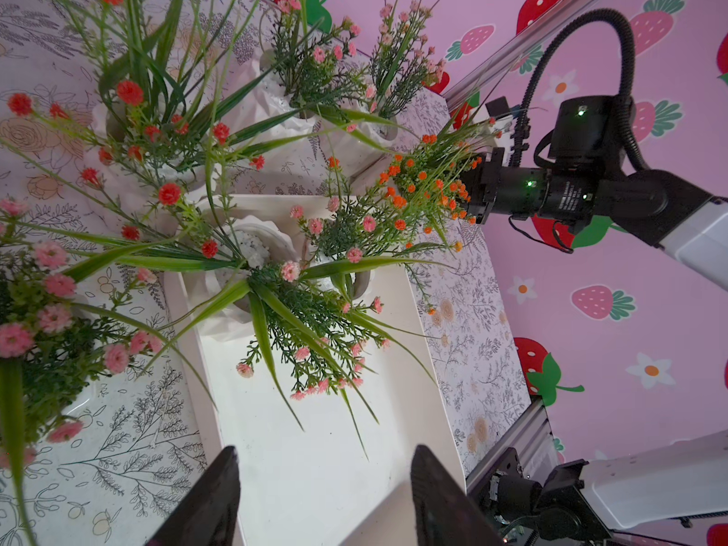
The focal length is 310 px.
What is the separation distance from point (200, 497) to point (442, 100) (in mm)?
832

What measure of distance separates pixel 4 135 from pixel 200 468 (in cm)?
28.3

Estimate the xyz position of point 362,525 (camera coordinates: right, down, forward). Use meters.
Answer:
(-0.003, 0.257, 0.326)

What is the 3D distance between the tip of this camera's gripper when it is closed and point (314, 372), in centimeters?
9.3

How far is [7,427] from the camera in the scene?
0.274ft

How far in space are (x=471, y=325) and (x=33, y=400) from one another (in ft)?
1.951

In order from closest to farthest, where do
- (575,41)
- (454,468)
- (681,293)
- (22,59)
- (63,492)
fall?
(63,492), (22,59), (454,468), (681,293), (575,41)

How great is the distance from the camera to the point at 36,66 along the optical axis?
22.3 centimetres

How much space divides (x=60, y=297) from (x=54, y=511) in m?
0.176

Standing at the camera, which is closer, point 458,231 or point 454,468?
point 454,468

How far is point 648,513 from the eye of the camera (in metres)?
0.399

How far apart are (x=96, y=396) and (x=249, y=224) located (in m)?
0.164

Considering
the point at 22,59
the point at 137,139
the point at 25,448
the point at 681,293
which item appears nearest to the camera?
the point at 25,448

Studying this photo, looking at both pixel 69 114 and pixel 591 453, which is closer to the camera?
pixel 69 114

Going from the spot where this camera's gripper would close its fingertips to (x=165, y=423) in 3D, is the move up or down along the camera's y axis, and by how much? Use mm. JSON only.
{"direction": "down", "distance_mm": 60}

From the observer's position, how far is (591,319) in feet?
2.221

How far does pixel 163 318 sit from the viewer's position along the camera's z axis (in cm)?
24.2

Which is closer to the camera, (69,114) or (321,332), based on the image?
(321,332)

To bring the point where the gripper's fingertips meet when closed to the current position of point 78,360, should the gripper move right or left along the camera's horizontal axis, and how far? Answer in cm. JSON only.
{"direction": "left", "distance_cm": 10.5}

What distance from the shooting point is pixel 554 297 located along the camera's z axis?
71.5 centimetres

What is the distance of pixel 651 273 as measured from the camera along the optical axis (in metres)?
0.619

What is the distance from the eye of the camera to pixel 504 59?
0.726m

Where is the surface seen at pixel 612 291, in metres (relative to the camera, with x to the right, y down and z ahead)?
(0.478, 0.035, 0.654)

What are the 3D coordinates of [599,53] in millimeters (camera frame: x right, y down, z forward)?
(437, -386, 646)

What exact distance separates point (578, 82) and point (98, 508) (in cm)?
91.9

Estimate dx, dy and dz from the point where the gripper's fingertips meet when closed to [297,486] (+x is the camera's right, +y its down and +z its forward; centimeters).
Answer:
(-5.5, 14.1, 19.2)

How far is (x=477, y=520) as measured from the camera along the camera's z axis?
6.5 cm
